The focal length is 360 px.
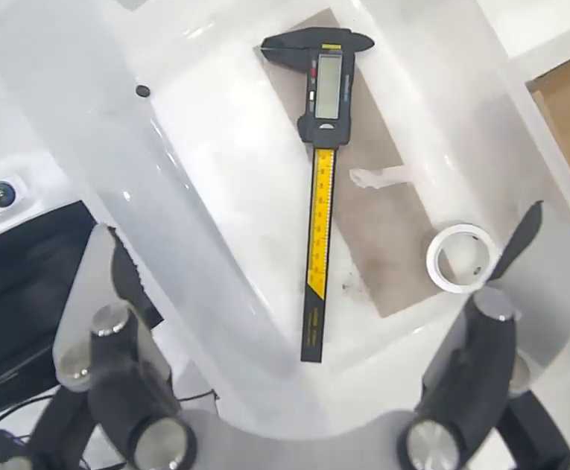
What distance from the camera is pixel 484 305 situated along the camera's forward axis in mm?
78

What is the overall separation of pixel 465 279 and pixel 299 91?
0.179 metres

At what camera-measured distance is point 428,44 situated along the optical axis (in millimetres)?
224

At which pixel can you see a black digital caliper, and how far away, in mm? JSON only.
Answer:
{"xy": [323, 127], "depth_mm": 226}

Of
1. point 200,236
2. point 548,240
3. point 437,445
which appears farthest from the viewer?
point 200,236

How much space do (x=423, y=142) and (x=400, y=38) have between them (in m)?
0.072

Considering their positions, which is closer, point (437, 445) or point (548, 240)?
point (437, 445)

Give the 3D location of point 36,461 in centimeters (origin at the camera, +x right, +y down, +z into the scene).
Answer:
(-4.8, 4.4, 7.1)

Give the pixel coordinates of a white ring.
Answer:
[460, 258]

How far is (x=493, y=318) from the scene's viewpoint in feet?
0.247

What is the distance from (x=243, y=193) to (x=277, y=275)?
65mm

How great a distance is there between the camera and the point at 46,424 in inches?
3.16

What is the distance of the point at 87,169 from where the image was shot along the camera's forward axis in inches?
6.82

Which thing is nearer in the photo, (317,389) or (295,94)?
(295,94)

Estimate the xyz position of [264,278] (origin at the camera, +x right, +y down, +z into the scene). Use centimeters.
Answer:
(-1.4, 3.2, 26.8)

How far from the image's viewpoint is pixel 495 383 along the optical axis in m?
0.069

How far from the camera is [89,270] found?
101mm

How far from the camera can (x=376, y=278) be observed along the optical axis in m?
0.260

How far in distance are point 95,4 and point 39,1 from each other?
0.027 metres
